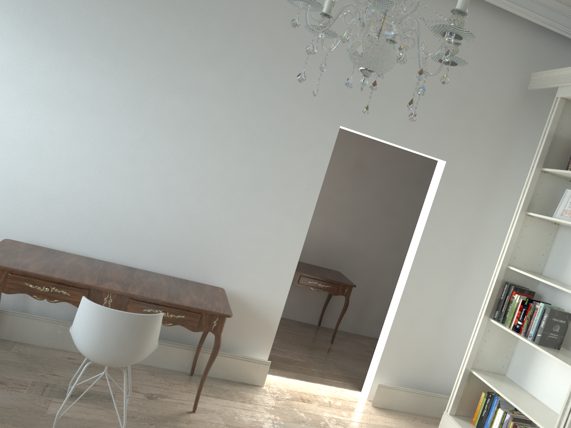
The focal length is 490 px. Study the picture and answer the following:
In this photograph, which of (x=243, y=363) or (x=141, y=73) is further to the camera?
(x=243, y=363)

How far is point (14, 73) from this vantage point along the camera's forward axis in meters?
3.07

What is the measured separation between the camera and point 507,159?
12.9 ft

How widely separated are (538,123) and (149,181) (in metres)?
3.03

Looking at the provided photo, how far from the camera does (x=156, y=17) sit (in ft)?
10.5

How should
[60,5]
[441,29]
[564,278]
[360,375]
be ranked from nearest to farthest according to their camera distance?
[441,29], [60,5], [564,278], [360,375]

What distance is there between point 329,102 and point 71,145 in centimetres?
177

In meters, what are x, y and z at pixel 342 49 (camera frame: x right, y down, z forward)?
(0.40, -1.16, 3.49)

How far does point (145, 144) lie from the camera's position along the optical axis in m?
3.30

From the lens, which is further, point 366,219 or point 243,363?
point 366,219

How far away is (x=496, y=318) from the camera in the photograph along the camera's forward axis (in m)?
3.60

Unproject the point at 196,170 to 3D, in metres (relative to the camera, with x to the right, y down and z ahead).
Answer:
(-0.62, -0.30, 3.41)

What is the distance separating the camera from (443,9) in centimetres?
361

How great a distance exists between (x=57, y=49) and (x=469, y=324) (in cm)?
367

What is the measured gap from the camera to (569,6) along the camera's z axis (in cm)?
365

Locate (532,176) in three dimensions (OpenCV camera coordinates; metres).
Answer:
(1.75, -0.27, 3.51)

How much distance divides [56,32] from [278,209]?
6.00ft

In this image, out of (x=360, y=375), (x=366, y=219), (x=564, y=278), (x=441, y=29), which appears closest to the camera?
(x=441, y=29)

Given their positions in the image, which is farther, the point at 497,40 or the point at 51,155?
the point at 497,40

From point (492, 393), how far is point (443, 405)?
0.59 metres

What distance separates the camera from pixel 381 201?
217 inches

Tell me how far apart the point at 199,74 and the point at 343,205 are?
2.56 meters

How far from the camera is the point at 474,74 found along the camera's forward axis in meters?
3.74
